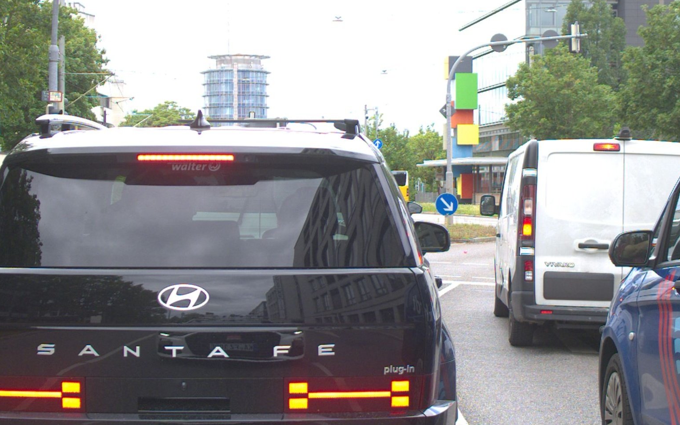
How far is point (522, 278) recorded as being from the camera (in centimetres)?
1455

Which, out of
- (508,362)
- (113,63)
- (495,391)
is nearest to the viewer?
(495,391)

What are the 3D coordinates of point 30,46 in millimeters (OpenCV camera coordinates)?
(-12822, -6822, 62580)

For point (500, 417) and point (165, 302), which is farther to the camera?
point (500, 417)

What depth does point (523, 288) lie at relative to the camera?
14643mm

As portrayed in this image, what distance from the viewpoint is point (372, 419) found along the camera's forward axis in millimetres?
4917

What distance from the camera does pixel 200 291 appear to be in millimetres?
4911

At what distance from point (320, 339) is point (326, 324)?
0.06 metres

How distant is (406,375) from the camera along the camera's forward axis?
16.1 feet

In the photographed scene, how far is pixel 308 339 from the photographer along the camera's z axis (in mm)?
4888

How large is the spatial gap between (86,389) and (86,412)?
0.36ft

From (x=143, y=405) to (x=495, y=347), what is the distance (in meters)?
9.50

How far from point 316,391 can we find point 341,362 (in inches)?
5.0

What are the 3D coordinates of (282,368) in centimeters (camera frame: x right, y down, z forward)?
(-18, 49, 480)

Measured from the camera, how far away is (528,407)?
34.3 ft

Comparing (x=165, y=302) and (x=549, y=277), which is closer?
(x=165, y=302)

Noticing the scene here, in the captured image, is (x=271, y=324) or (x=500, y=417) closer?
(x=271, y=324)

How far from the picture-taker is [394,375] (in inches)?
194

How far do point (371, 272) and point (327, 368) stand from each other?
0.34 m

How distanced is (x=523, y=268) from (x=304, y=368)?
9980 mm

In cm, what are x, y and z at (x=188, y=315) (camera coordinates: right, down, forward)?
(-50, 34, 502)

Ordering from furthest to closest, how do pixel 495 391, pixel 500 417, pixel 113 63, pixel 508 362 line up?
1. pixel 113 63
2. pixel 508 362
3. pixel 495 391
4. pixel 500 417

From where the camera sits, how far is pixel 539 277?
13436 mm
